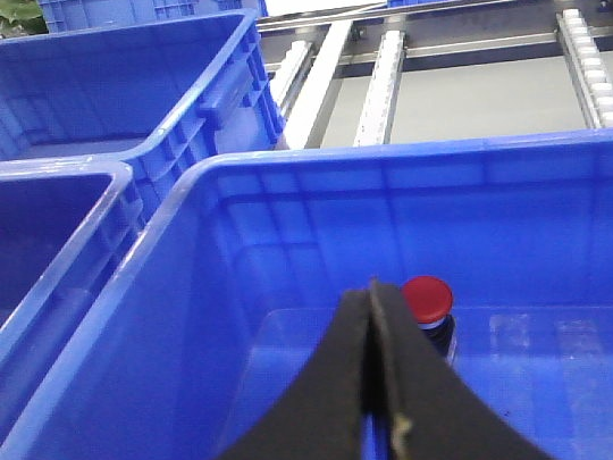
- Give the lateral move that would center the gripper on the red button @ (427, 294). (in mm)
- Right 42 millimeters.
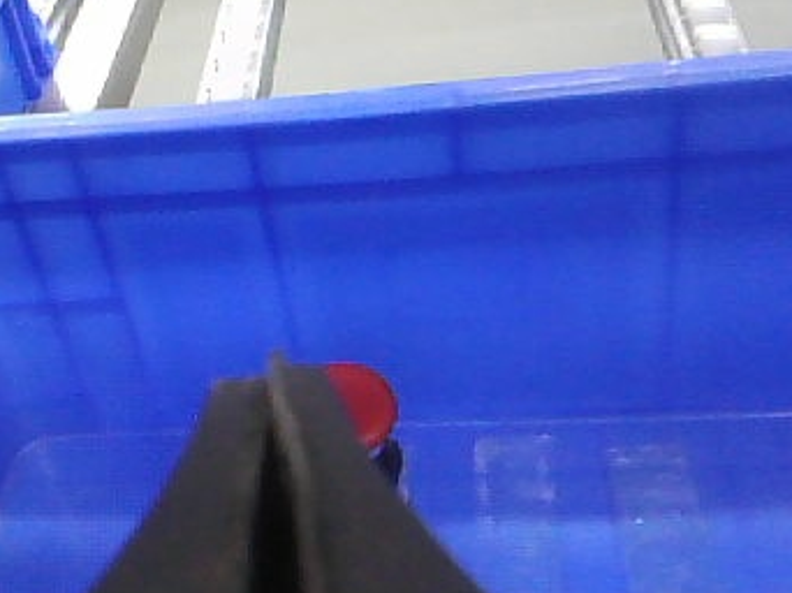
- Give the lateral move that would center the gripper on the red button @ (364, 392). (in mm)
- Right 35 millimeters.
